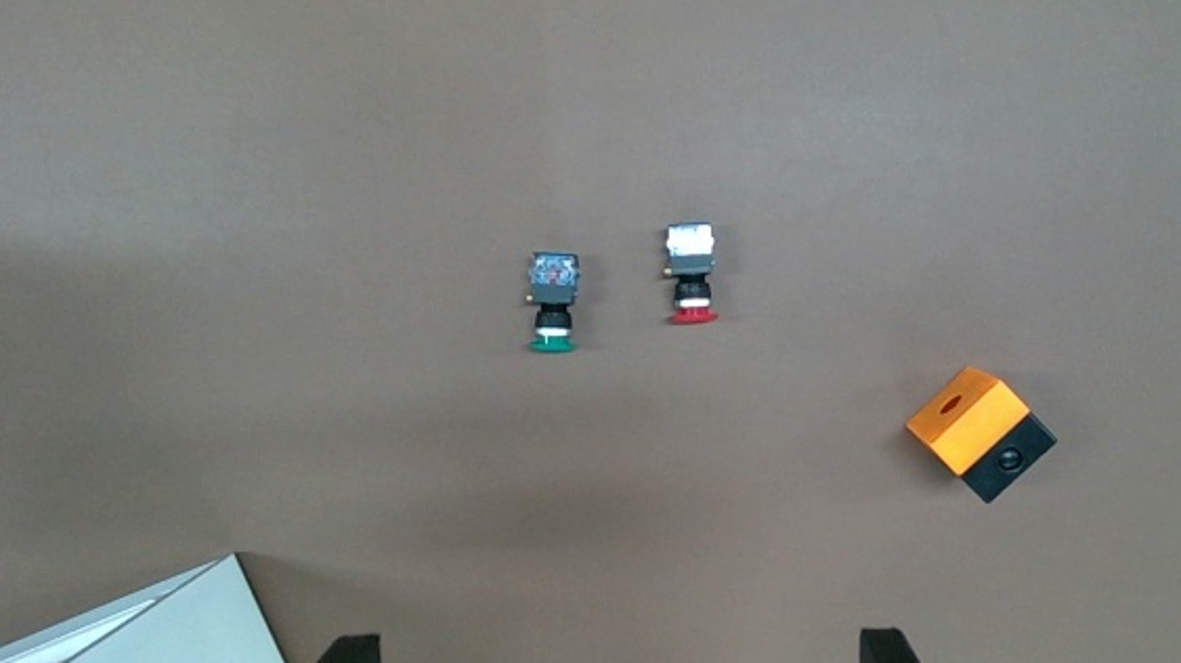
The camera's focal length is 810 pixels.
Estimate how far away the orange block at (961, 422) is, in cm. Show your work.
True size ≈ 6.9 cm
Edges: (934, 449), (1003, 384)
Size in the image = √((1003 - 934)² + (449 - 384)²) = 95 px
Depth = focal length × true size / size in the image = 810 × 6.9 / 95 = 58.8 cm
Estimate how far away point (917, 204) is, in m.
0.657
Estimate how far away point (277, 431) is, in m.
0.691
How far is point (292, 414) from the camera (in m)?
0.689
